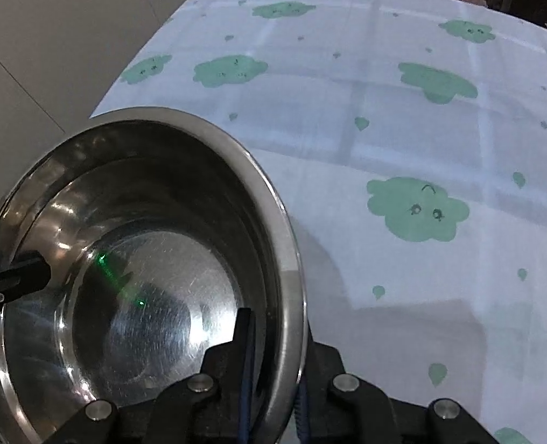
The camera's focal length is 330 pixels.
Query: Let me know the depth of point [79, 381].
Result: 153 millimetres
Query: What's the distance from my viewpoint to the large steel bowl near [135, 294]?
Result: 165 millimetres
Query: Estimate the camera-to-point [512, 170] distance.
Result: 194 millimetres
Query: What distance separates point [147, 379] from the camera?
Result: 149 millimetres
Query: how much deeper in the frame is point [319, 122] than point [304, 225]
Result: 32 millimetres
